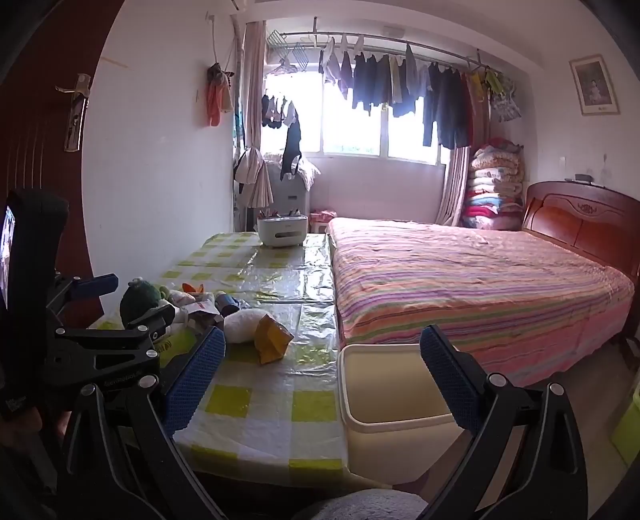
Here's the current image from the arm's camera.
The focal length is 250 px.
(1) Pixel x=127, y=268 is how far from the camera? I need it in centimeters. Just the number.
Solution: 69.6
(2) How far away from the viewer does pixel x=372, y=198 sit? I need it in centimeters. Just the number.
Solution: 287.3
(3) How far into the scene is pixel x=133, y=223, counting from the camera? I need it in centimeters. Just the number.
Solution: 72.1
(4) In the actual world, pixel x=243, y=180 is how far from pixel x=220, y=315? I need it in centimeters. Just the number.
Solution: 169.5
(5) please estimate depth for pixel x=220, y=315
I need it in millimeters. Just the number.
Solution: 375
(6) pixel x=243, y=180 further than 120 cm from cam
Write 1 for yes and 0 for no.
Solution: 1
